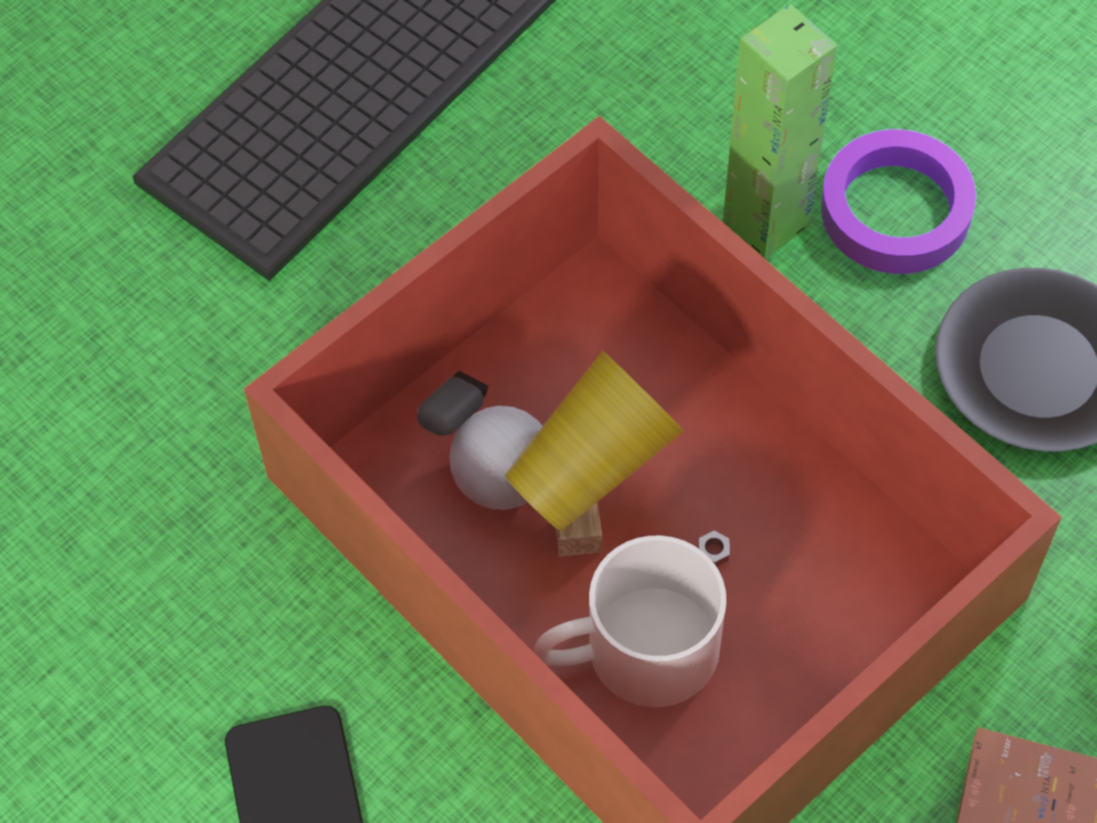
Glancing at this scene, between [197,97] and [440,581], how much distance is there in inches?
19.48

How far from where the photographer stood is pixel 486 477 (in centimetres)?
144.8

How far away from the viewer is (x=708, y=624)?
4.762ft

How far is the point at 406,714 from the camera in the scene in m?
1.433

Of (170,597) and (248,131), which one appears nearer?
(170,597)

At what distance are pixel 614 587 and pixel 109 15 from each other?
605 millimetres

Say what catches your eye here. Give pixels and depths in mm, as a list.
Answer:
- plate (1024,358): 1544 mm
- nut (718,541): 1477 mm

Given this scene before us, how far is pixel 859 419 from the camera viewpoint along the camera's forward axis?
1458 millimetres

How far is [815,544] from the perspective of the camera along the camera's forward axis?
4.860 ft

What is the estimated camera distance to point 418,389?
154.1 cm

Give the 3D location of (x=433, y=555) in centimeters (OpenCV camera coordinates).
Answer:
(-6.8, 8.5, 135.3)

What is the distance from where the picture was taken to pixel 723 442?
1.518 meters

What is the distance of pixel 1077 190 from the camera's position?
1613 millimetres

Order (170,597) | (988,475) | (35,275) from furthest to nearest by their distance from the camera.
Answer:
(35,275), (170,597), (988,475)

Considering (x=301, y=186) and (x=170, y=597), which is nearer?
(x=170, y=597)

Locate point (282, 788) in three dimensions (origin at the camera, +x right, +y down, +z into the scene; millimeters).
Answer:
(-162, 231, 1402)

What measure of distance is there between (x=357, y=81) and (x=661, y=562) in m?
0.449

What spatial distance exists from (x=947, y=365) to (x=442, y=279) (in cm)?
34.4
